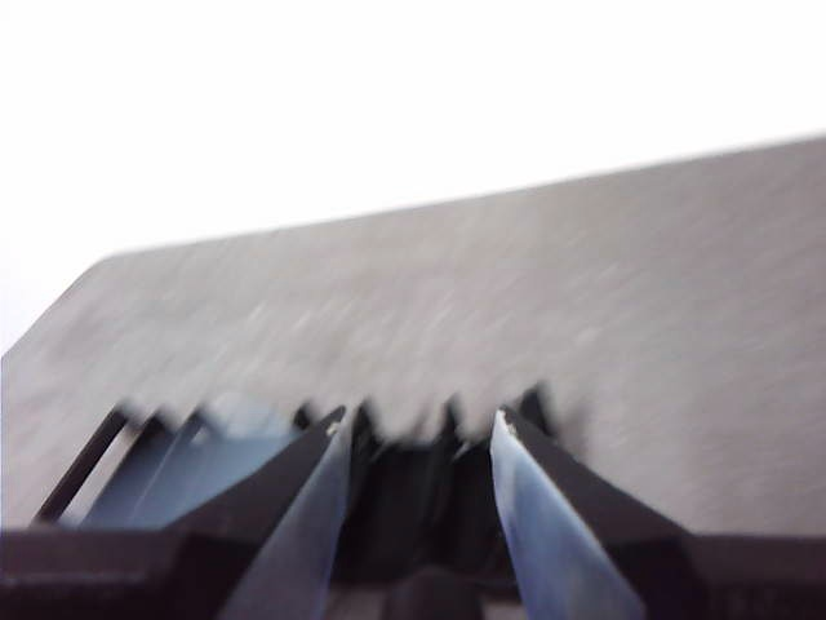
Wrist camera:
With respect to the gripper, is the blurred dark rack at 402,472 located on the left or on the right?
left

If the hand keeps moving straight where it points, how far until the fingertips are level with the blurred dark rack at 402,472?
27.6 centimeters

The blurred dark rack at 402,472 - up or down from the gripper axis in the wrist image?
down

